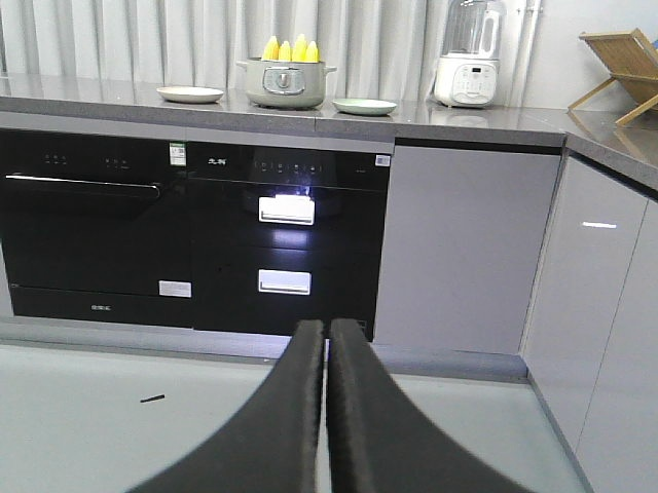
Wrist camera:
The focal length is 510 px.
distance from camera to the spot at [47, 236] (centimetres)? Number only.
157.4
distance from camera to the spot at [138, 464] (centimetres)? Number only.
127.0
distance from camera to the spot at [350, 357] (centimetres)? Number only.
9.6
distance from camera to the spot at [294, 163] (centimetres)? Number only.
146.1
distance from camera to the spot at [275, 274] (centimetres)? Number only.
159.6
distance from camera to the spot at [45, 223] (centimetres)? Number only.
155.9
